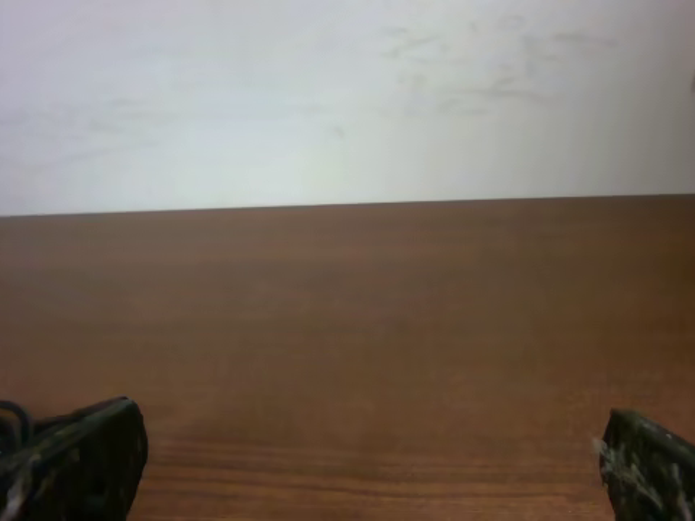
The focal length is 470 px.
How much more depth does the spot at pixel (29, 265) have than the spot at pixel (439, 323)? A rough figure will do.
By about 16 centimetres.
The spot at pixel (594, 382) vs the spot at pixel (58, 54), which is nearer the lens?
Should be the spot at pixel (594, 382).
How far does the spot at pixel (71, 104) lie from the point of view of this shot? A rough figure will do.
61 centimetres or so.
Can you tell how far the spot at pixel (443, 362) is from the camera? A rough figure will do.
Looks like 35 centimetres.
